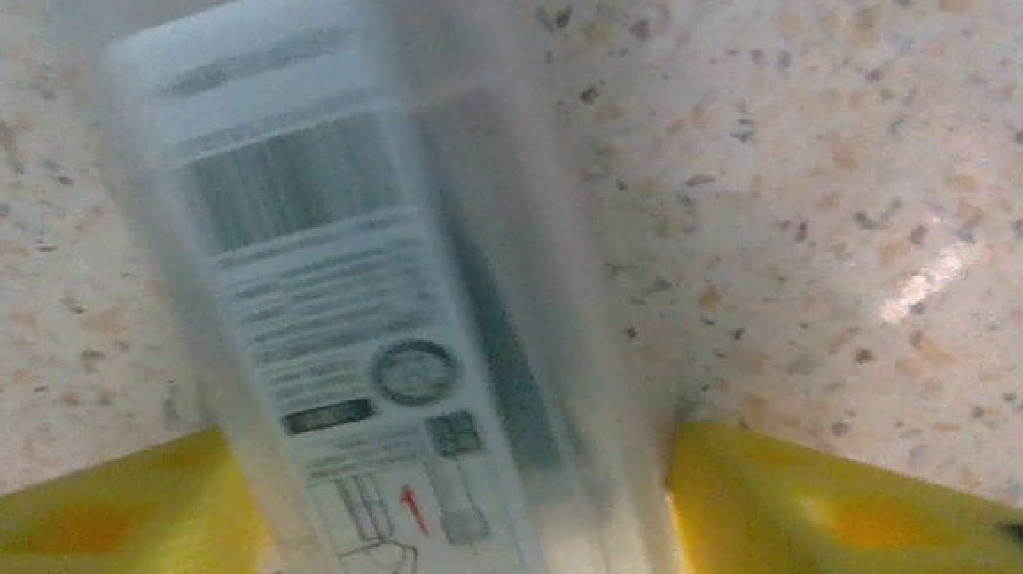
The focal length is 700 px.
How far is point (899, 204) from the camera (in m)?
0.082
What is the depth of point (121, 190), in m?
0.086
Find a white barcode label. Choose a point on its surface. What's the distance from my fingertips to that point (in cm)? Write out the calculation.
Where the fingertips would meet: at (470, 459), depth ≈ 9.3 cm
White barcode label: at (277, 133), depth ≈ 6.4 cm
Forward = object depth - fingertip depth = 6.4 - 9.3 = -2.9 cm
Right of the fingertips ≈ -1.8 cm
Down from the fingertips ≈ -4.1 cm
Total distance = sqrt(forward^2 + right^2 + down^2) = sqrt((-2.9)^2 + (-1.8)^2 + (-4.1)^2) = 5.3 cm
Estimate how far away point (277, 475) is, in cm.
8.1
